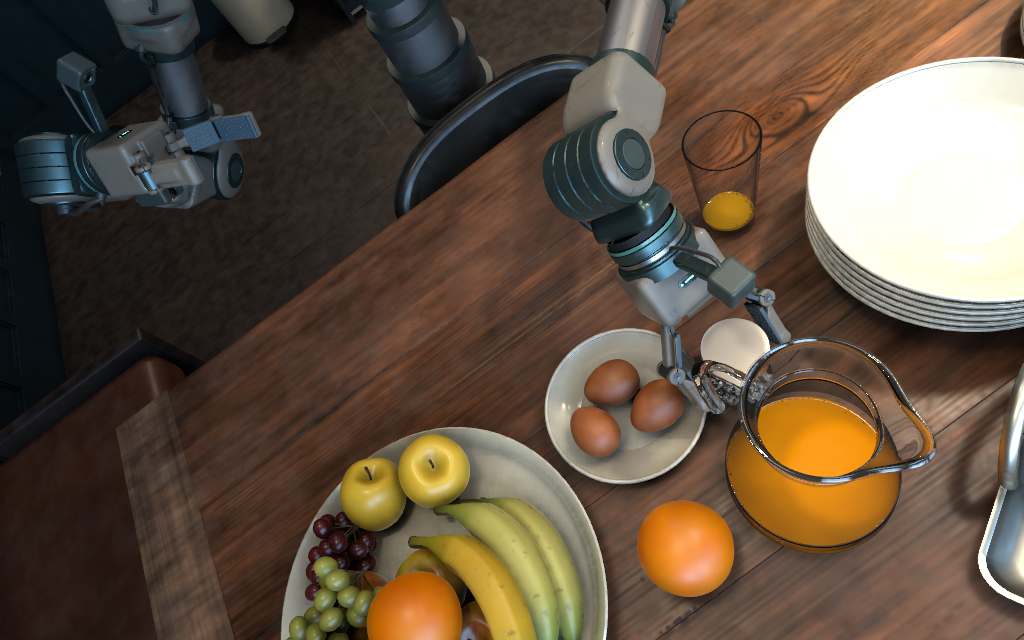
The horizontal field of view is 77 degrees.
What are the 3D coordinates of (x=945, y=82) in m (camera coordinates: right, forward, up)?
(0.385, 0.577, 0.211)

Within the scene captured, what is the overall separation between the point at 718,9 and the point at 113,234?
92.72 inches

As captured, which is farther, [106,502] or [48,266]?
[48,266]

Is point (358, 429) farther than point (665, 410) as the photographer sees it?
Yes

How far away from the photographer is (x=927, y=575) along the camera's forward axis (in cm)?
49.7

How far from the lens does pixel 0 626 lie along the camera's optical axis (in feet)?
3.685

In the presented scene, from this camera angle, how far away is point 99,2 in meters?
2.531

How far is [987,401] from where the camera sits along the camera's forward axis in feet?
1.755

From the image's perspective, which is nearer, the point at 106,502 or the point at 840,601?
the point at 840,601

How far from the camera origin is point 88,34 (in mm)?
2578

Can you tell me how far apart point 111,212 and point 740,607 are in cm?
267.8

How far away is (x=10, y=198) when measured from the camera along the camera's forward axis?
99.61 inches

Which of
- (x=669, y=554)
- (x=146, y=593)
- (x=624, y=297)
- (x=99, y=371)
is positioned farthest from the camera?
(x=99, y=371)

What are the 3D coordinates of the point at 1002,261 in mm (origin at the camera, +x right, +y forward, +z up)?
(388, 513, 46)

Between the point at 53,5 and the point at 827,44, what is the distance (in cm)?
283.7

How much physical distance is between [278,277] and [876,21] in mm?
1713

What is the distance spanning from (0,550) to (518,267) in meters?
1.161

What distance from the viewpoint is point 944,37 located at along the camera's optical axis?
27.56 inches

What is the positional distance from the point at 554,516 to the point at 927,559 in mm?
300

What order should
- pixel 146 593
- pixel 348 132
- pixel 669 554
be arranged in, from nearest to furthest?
pixel 669 554 < pixel 146 593 < pixel 348 132

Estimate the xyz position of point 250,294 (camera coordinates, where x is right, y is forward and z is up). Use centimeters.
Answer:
(-81.1, 201.4, 7.9)

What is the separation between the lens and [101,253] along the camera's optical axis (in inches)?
93.87

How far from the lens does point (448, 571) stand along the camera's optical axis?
56.7 cm
